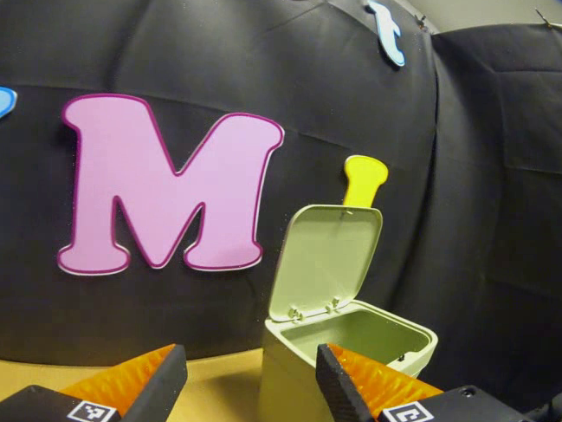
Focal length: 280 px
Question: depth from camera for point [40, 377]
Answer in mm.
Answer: 301mm

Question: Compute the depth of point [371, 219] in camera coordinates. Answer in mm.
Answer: 423mm

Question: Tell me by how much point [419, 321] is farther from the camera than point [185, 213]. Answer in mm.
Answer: 381mm

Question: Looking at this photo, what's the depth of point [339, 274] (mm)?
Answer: 420mm

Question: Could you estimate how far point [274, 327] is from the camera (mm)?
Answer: 354mm

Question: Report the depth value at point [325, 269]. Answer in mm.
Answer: 399mm

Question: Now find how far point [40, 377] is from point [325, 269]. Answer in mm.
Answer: 629mm

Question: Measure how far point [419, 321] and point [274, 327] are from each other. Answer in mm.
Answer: 693mm

